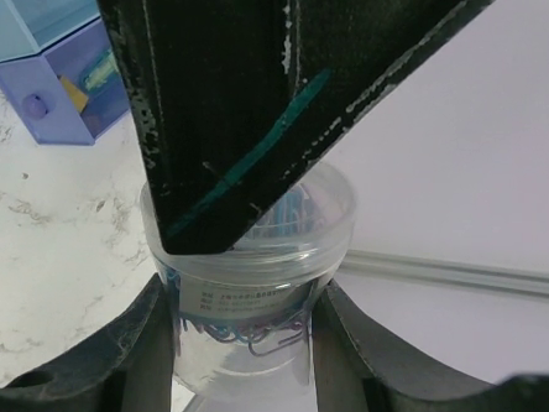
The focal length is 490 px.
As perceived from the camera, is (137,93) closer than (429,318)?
Yes

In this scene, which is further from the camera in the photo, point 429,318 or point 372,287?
point 372,287

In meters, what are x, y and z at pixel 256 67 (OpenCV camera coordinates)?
(-0.003, -0.020, 0.071)

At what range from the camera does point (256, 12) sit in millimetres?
66

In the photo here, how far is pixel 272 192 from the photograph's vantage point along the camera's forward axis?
0.083 m

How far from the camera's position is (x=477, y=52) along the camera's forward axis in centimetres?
54.5

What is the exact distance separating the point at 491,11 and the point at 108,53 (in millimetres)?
393

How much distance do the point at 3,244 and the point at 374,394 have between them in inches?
15.82

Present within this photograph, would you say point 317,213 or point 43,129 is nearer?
point 317,213

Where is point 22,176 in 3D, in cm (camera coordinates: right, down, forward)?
(-21.3, -2.5, 39.8)

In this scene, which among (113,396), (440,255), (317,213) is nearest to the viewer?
(113,396)

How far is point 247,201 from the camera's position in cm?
8.4

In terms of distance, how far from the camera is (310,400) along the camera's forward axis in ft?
2.049

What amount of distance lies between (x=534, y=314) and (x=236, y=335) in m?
0.635

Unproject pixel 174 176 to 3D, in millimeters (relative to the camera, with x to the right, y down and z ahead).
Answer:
(-17, -5, 81)

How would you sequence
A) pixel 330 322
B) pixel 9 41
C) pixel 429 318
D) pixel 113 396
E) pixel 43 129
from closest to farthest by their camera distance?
pixel 113 396
pixel 330 322
pixel 9 41
pixel 43 129
pixel 429 318

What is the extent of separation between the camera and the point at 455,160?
0.633 metres

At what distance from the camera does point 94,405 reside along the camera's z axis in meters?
0.056

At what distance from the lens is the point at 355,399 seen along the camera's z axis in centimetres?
7.1

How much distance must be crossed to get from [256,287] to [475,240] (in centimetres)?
64.6

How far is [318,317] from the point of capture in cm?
10.5

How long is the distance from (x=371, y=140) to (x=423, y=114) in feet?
0.274

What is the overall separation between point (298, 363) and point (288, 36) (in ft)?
0.294
